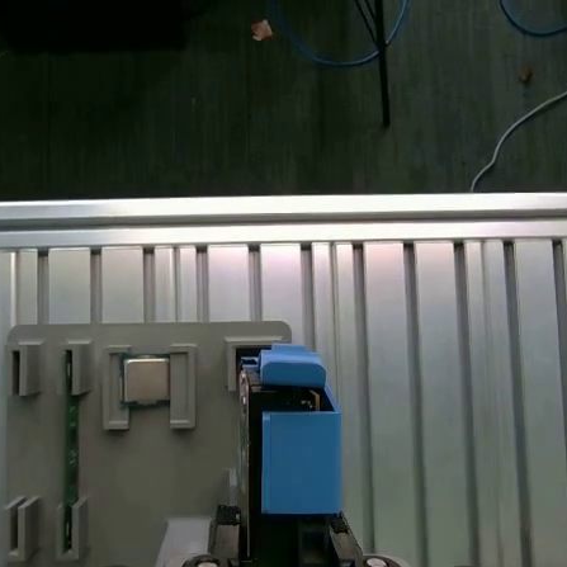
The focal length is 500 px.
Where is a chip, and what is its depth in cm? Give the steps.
Location: (147, 378)
Opposite edges: (146, 357), (146, 405)
Size in pixels = 405 - 357 = 48 px
Physical size ≈ 3.4 cm
Depth = focal length * physical size / size in pixels = 500 * 3.4 / 48 = 35.4 cm
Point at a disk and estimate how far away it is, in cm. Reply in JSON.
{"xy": [296, 458], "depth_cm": 12.3}
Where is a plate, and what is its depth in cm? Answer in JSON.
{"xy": [176, 468], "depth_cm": 35.8}
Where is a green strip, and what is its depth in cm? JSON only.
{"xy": [72, 431], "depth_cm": 34.5}
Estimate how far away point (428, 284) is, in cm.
38.4
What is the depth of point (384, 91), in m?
1.201
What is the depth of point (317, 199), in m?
0.384
